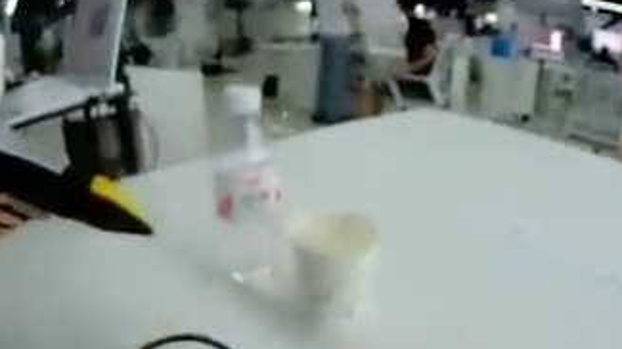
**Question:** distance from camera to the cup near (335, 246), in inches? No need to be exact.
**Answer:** ~12 in

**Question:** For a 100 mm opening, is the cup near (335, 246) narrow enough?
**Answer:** Yes

